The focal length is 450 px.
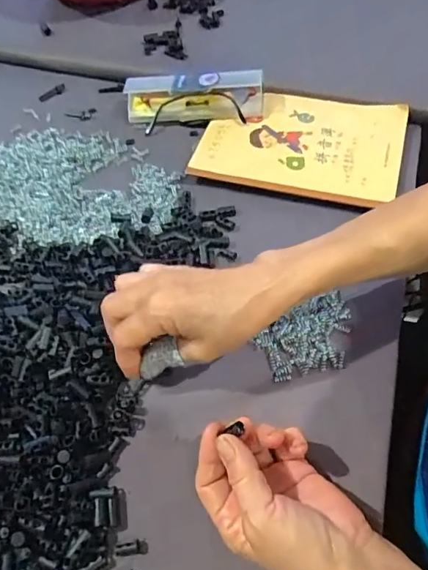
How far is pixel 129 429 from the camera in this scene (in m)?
0.336

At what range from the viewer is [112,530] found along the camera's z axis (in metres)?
0.295

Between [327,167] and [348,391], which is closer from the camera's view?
[348,391]

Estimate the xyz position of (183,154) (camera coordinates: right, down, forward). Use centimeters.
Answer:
(-3.2, -14.2, 50.4)

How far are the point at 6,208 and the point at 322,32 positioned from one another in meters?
0.596

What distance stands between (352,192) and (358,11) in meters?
0.510

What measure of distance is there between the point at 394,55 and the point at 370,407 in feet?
2.407

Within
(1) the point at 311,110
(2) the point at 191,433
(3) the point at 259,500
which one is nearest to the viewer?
(3) the point at 259,500

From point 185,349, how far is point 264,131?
0.958 ft

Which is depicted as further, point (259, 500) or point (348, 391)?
point (348, 391)

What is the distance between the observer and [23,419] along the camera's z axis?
1.090 ft

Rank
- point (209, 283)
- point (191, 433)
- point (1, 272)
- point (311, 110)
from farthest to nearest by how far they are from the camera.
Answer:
point (311, 110) → point (1, 272) → point (191, 433) → point (209, 283)

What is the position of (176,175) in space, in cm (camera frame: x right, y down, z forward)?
(-3.7, -11.3, 47.9)

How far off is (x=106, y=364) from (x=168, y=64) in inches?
16.15

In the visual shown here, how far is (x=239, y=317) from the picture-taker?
293 mm

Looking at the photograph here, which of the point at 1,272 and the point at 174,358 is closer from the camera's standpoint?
the point at 174,358

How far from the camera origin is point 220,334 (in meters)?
0.295

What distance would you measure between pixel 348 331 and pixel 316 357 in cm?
3.6

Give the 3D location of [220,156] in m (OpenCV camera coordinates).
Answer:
(0.008, -0.134, 0.480)

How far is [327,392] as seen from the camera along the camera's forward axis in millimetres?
343

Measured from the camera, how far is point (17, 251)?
17.20 inches

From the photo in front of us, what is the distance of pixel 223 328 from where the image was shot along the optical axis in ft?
0.964

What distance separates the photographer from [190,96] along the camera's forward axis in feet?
1.701
